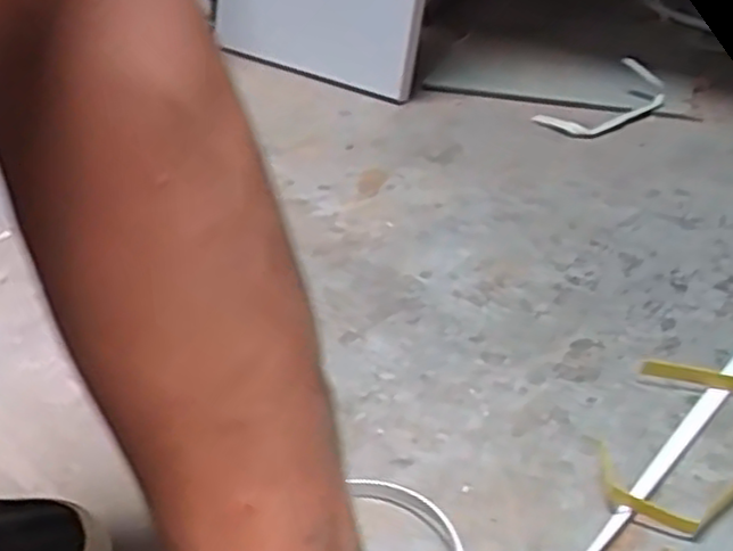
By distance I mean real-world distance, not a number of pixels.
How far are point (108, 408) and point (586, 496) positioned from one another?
30.6cm

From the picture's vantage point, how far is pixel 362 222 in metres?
0.712

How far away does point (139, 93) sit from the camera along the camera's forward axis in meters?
0.195

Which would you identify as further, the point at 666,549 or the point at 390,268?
the point at 390,268

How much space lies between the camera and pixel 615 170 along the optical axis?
0.815 meters

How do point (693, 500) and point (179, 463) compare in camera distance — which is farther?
point (693, 500)

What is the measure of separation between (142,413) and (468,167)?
2.049ft

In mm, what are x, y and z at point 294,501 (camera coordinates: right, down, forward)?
(-20, 62, 214)

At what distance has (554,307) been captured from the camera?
1.955 ft

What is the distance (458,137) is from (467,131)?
23mm

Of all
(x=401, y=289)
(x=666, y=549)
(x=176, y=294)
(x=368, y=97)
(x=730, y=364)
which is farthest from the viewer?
(x=368, y=97)

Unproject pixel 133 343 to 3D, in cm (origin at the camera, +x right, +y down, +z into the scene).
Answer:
(-6.4, 1.8, 21.4)

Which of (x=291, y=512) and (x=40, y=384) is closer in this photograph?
(x=291, y=512)

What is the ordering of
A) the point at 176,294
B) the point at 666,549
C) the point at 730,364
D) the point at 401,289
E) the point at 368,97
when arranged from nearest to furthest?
1. the point at 176,294
2. the point at 666,549
3. the point at 730,364
4. the point at 401,289
5. the point at 368,97

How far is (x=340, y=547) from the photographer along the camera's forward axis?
22.2cm

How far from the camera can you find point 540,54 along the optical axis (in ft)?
3.797

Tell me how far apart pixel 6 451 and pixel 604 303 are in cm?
43.3

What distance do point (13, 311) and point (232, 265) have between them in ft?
1.594

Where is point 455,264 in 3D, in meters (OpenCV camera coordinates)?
(0.075, -0.009, 0.654)

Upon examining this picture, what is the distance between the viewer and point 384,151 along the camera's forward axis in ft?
2.791

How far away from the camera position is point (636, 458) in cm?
47.5

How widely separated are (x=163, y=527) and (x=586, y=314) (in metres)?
0.432

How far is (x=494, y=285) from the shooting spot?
0.626 metres
